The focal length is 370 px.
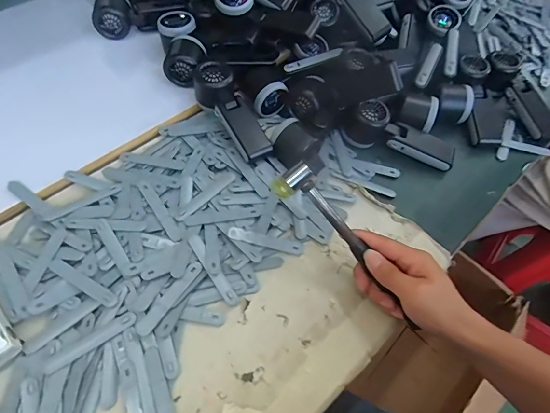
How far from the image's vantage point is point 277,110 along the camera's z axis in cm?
55.9

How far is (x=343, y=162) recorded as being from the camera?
53.1 centimetres

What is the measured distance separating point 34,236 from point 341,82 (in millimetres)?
439

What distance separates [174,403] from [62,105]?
46.8cm

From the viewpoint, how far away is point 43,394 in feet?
1.160

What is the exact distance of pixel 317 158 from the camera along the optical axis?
0.525m

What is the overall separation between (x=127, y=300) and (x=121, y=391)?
9.0 centimetres

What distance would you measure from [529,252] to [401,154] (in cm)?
56.3

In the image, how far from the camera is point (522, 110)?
577mm

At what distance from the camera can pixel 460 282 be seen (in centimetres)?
93.4

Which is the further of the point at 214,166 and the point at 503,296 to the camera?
the point at 503,296

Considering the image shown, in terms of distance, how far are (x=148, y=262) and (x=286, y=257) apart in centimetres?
16.2

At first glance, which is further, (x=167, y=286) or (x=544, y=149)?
(x=544, y=149)

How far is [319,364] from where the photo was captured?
1.294ft

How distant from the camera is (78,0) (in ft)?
2.102

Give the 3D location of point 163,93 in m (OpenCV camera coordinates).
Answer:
(-0.176, -0.177, 0.577)

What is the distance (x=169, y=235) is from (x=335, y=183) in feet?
0.761

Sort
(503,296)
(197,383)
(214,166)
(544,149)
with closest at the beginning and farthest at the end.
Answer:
(197,383), (214,166), (544,149), (503,296)

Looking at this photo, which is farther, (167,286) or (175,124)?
(175,124)

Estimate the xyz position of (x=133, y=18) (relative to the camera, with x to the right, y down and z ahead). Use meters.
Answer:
(-0.233, -0.310, 0.605)

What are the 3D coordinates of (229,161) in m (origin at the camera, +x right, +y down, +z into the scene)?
(-0.063, -0.061, 0.503)

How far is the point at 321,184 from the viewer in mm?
504

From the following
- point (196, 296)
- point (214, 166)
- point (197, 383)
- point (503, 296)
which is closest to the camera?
point (197, 383)
